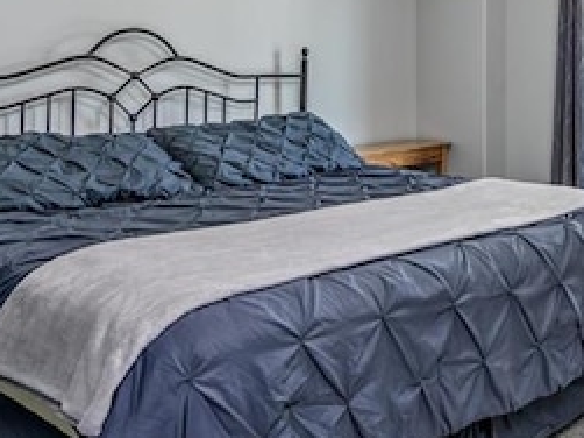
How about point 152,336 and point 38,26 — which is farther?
point 38,26

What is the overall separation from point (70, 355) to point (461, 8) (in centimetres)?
358

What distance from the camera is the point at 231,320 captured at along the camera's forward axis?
194 centimetres

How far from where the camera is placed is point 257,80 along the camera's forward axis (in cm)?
455

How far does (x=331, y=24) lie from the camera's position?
15.9 ft

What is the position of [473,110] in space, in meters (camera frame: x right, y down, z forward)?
(1.01, -0.61, 4.98)

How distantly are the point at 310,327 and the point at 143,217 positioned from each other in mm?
1096

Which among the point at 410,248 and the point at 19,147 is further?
the point at 19,147

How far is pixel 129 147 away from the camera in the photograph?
3527 mm

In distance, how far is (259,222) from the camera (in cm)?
278

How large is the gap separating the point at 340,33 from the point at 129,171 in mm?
1891

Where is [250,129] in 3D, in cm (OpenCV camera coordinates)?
(-16, -38, 392)

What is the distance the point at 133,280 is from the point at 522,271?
106 cm

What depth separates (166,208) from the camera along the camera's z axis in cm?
313

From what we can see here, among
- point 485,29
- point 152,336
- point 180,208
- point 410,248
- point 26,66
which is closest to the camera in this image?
point 152,336

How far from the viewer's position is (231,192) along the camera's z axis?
3.49 metres

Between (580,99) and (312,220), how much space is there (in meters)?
2.31

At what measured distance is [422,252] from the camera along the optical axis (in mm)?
2372

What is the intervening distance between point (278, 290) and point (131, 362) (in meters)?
0.37

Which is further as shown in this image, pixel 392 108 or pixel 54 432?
pixel 392 108

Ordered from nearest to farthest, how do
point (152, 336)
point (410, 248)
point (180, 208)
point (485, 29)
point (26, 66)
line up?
point (152, 336) → point (410, 248) → point (180, 208) → point (26, 66) → point (485, 29)

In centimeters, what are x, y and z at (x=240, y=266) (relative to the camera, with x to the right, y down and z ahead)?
(-11, 11, 219)

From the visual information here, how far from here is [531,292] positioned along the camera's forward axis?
2496 millimetres
